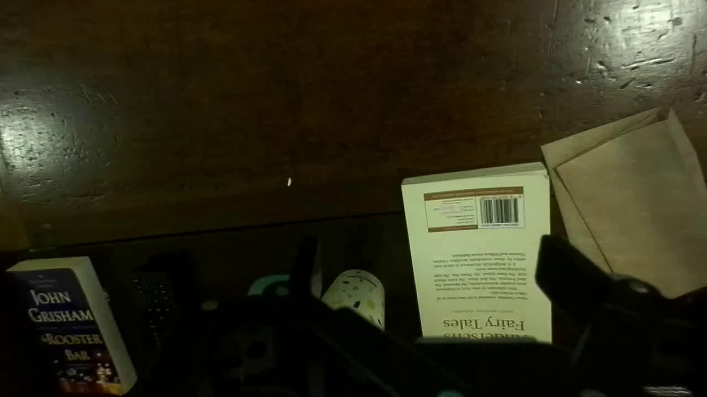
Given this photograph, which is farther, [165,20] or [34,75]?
[34,75]

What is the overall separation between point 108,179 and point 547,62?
0.48 m

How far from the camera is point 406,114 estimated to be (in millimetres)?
379

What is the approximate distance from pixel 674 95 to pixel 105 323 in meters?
0.65

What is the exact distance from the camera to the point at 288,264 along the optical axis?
45.9 centimetres

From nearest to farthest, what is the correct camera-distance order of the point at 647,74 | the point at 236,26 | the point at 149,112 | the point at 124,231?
the point at 647,74, the point at 236,26, the point at 149,112, the point at 124,231

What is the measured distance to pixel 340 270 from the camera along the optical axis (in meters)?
0.45

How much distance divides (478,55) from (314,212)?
22.0cm

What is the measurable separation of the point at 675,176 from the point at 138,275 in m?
0.55

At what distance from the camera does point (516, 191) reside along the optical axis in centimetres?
35.7

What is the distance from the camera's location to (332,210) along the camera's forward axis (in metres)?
0.43

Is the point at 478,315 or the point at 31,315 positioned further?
the point at 31,315

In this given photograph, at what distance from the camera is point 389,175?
402 mm

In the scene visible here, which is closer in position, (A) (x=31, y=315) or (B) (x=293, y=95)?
(B) (x=293, y=95)

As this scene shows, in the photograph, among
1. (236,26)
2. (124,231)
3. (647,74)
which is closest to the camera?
(647,74)

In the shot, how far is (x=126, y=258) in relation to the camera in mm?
503

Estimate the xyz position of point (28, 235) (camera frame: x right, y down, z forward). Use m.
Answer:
(-0.421, 0.044, 0.521)

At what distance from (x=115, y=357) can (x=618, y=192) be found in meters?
0.61

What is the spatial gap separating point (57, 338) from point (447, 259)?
0.51 meters

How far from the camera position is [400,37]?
0.36 meters

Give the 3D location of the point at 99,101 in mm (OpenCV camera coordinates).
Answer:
(-279, -109, 440)

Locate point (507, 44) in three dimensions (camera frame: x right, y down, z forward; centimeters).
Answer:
(12.9, -13.3, 34.4)

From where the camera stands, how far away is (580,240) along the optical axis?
1.264ft
